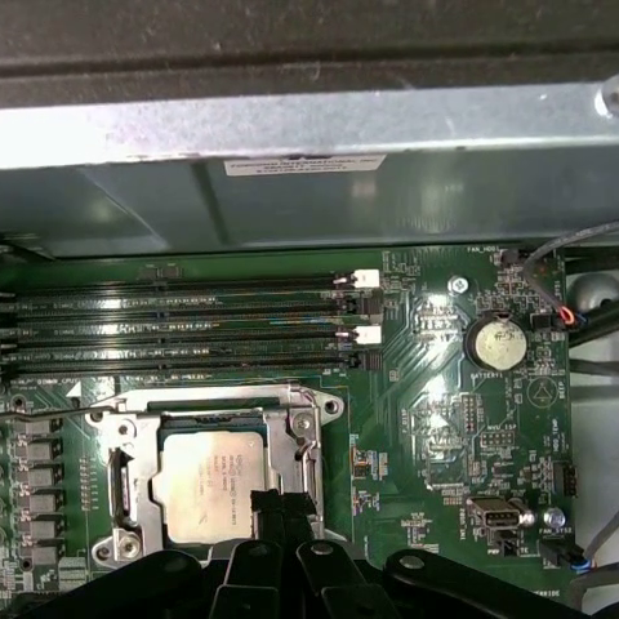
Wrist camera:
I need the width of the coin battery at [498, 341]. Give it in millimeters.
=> 23 millimeters
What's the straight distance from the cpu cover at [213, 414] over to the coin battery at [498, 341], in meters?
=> 0.115 meters
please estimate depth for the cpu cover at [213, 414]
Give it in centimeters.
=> 20.1 centimeters
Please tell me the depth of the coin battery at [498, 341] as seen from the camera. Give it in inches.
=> 7.8 inches
